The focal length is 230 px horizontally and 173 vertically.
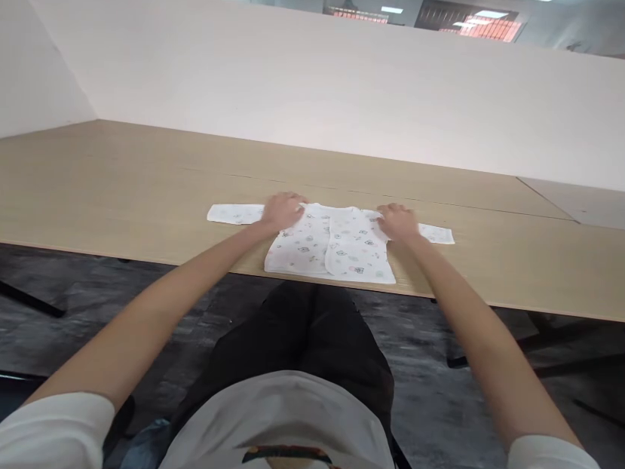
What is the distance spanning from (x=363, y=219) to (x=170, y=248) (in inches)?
16.46

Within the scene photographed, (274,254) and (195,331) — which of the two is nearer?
(274,254)

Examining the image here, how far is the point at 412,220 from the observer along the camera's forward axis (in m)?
0.449

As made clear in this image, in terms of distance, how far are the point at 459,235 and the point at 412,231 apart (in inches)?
8.74

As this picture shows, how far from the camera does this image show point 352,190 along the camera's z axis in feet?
2.272

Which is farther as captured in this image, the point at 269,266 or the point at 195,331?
the point at 195,331

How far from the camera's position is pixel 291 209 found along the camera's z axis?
450mm

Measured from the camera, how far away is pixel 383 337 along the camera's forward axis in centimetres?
108.0

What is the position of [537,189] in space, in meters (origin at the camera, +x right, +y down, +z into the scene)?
(0.945, -0.252, 0.906)

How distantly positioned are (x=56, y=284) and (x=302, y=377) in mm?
1295

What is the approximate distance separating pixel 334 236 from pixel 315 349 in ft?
0.992

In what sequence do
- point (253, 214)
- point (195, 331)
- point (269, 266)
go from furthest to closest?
point (195, 331) → point (253, 214) → point (269, 266)

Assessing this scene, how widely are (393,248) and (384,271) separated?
0.273 feet

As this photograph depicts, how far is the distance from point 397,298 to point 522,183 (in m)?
0.910

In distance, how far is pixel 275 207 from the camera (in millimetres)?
449

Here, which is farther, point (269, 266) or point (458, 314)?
point (269, 266)

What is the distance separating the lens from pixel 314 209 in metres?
0.584

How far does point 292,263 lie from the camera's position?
0.445m

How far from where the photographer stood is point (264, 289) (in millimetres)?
1139

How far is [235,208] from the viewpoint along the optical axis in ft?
1.837

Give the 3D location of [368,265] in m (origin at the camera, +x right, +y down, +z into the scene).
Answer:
(0.108, 0.077, 0.452)

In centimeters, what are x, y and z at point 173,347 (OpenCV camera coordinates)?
(-51.1, 54.3, 95.2)

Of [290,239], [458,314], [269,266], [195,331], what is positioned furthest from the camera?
[195,331]
